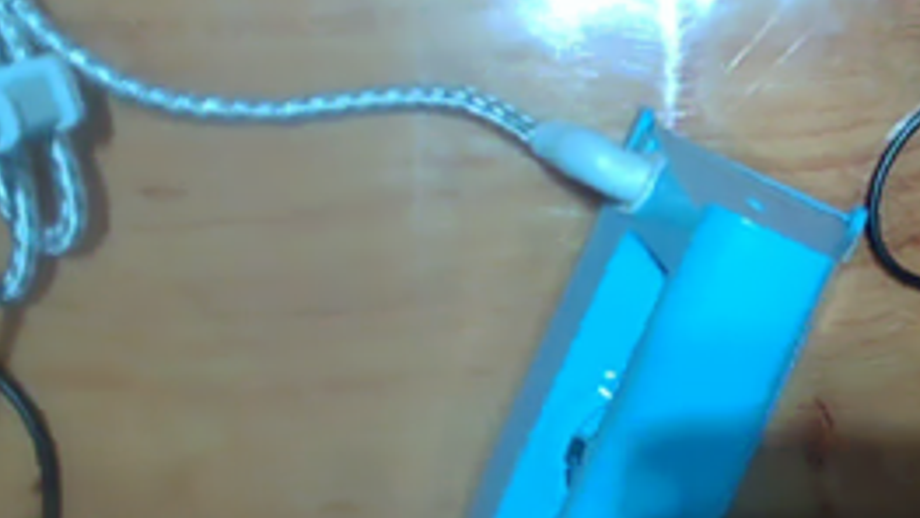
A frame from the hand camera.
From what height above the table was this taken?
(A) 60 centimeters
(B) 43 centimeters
(B) 43 centimeters
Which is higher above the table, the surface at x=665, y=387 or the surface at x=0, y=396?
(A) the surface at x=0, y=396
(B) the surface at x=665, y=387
(B) the surface at x=665, y=387
